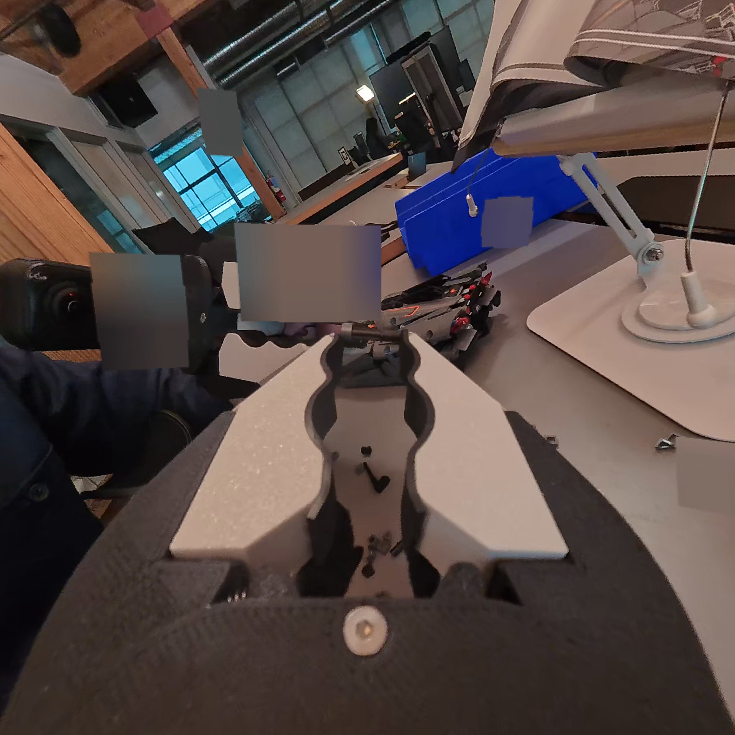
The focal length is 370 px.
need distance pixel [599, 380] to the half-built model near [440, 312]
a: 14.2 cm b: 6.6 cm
a: 14.2 cm
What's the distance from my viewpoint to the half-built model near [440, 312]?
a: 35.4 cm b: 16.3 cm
a: 35.4 cm
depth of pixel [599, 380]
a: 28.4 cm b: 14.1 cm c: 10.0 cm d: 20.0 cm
a: 28.4 cm
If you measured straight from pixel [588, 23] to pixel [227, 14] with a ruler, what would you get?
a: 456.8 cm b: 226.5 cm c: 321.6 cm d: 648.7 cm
d: 648.7 cm
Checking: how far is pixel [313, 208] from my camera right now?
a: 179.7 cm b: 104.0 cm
a: 179.7 cm
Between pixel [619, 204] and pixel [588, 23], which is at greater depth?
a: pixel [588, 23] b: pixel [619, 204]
b: pixel [619, 204]
